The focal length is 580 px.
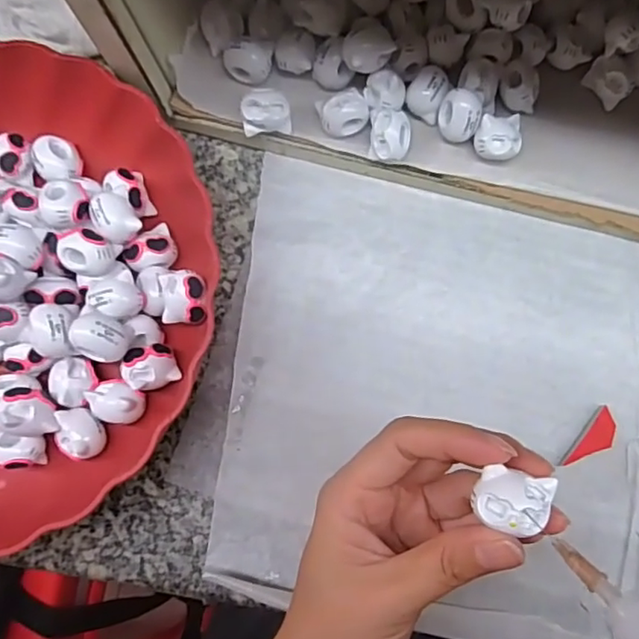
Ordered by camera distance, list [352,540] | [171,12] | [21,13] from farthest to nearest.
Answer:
[21,13]
[171,12]
[352,540]

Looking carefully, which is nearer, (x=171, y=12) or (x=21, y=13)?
(x=171, y=12)

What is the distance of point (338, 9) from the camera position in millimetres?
319

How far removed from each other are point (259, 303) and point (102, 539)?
14.6 centimetres

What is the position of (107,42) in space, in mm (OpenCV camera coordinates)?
(-95, -127, 299)

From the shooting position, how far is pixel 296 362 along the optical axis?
1.030 ft

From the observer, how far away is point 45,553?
1.004 feet

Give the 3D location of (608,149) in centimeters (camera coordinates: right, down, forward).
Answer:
(16.6, -9.6, 31.8)

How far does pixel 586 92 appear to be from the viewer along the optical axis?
324 millimetres

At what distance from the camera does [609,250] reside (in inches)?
12.33

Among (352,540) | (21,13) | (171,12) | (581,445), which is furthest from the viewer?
(21,13)

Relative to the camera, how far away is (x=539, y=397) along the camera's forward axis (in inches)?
11.58

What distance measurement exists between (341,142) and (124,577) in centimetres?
25.5

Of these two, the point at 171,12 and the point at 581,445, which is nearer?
the point at 581,445

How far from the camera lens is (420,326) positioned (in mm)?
311

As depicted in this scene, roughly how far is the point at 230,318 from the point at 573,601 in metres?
0.23

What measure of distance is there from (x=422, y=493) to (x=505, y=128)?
19.5 centimetres

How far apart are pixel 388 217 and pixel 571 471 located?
171 millimetres

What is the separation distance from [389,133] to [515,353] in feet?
0.43

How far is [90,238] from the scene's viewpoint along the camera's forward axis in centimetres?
30.4

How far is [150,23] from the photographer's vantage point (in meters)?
0.30

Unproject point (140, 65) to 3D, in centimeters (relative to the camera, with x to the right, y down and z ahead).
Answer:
(-8.3, -12.0, 30.6)
